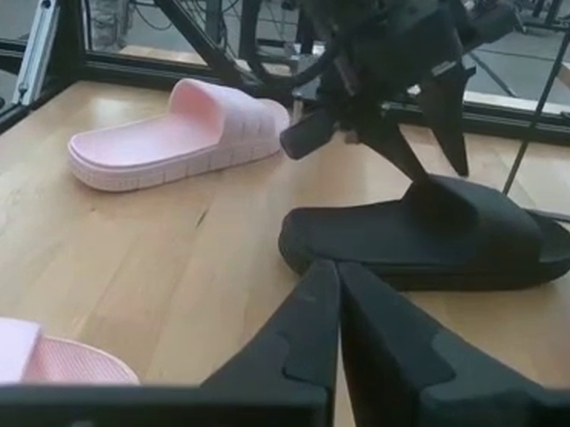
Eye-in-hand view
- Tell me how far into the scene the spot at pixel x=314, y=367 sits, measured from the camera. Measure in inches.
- 2.5 inches.
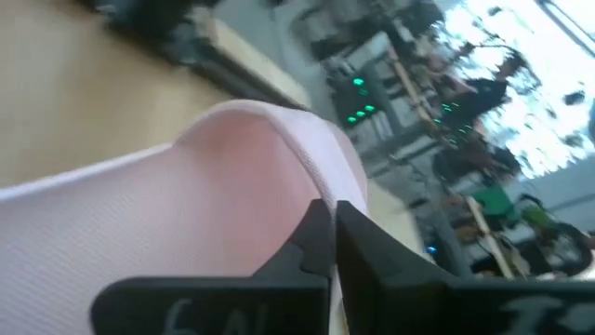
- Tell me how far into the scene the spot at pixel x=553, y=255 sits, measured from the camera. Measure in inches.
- 104.6 inches.
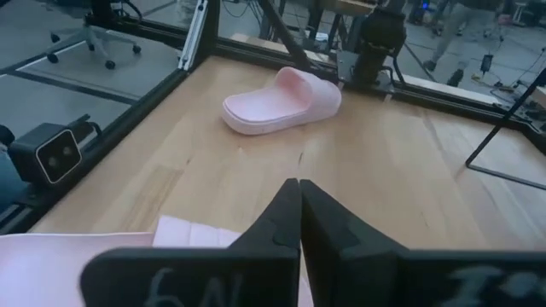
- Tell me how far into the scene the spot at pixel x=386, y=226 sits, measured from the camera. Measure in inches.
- 12.7 inches.
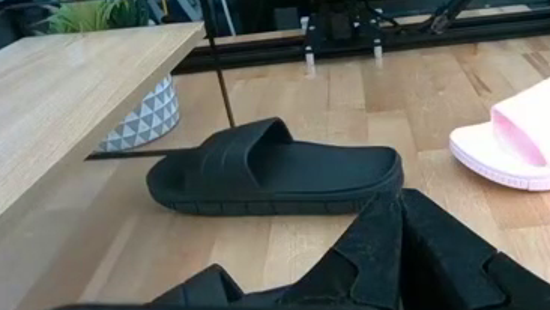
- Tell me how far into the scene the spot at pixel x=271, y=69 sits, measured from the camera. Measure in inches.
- 29.9 inches.
